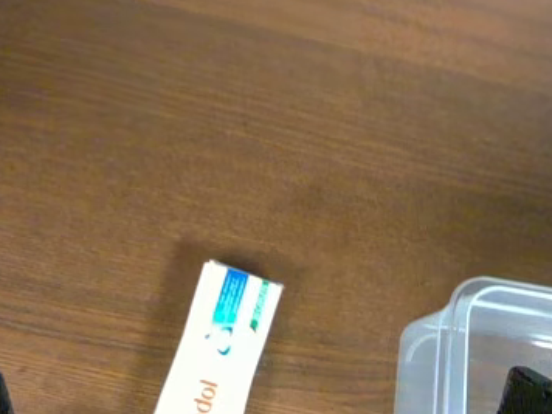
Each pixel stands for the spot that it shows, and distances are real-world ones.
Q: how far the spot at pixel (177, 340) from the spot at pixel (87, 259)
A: The spot at pixel (177, 340) and the spot at pixel (87, 259) sit about 8.0 cm from each other.
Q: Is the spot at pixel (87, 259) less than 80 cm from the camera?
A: yes
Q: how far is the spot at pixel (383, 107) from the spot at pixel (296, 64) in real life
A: The estimated distance from the spot at pixel (383, 107) to the spot at pixel (296, 64) is 7.7 cm.
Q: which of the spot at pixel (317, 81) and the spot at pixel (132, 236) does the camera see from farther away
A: Checking the spot at pixel (317, 81) against the spot at pixel (132, 236), the farther from the camera turns out to be the spot at pixel (317, 81).
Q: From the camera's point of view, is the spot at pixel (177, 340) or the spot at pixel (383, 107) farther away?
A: In this photo, of the spot at pixel (383, 107) and the spot at pixel (177, 340), the more distant one is the spot at pixel (383, 107).
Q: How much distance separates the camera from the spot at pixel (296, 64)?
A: The spot at pixel (296, 64) has a depth from the camera of 40.6 cm.
